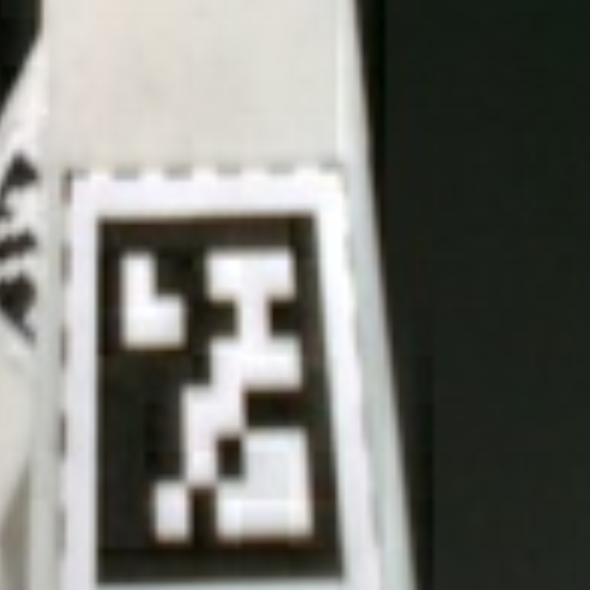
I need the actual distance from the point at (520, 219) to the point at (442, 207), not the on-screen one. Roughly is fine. 0.02 m
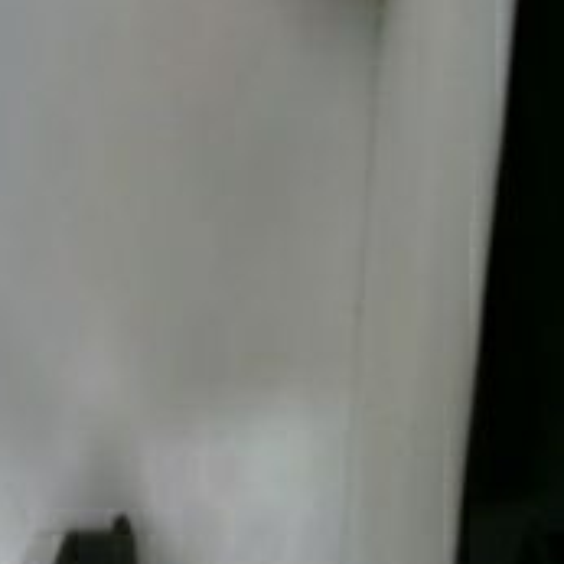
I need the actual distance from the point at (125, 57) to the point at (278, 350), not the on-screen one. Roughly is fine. 0.03 m
